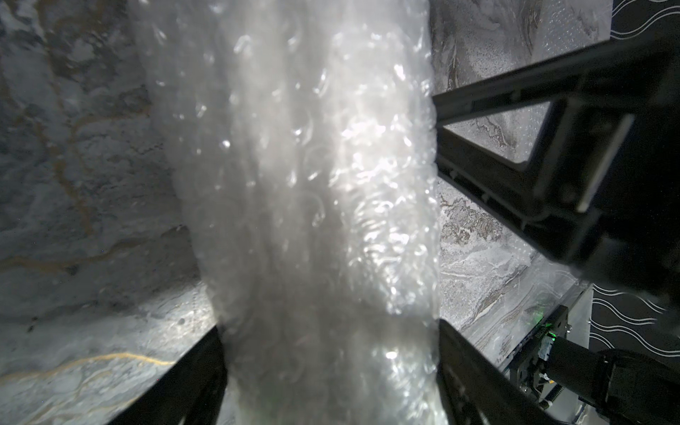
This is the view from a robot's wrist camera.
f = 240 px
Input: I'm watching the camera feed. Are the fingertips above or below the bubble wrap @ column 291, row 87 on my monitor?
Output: below
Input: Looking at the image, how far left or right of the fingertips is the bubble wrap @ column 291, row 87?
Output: 0.4 in to the left
